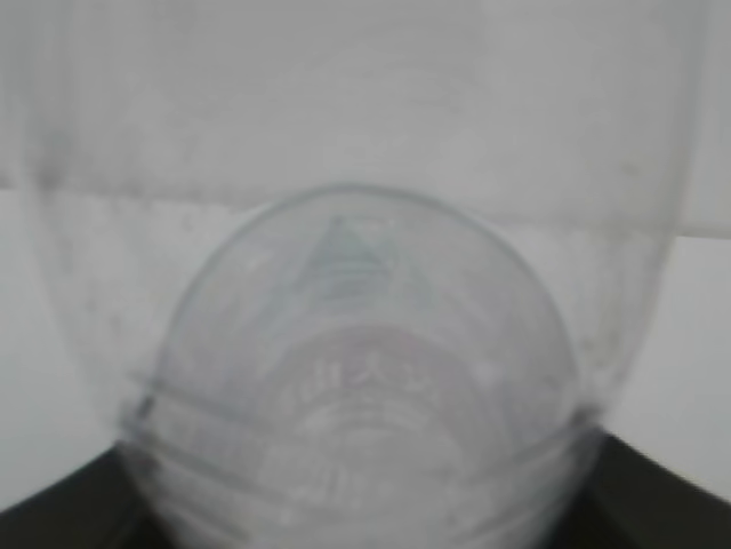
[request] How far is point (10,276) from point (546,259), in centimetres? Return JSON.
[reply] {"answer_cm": 37.3}
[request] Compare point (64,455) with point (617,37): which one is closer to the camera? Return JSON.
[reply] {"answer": "point (64,455)"}
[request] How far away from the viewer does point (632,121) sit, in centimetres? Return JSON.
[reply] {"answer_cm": 39.7}
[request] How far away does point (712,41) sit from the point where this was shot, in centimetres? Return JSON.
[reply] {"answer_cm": 35.5}
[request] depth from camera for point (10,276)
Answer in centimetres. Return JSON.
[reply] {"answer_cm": 38.7}
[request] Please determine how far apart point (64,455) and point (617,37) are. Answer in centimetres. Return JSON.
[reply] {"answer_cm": 40.7}
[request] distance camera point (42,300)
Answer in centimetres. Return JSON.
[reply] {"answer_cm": 36.9}
